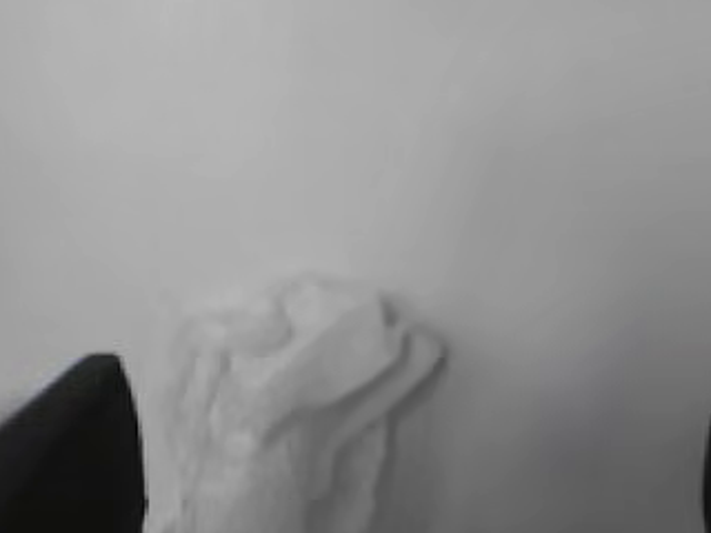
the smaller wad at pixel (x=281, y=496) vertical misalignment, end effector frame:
46 mm down.
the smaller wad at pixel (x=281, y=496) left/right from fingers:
24 mm left.
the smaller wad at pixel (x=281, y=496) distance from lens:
183 mm.
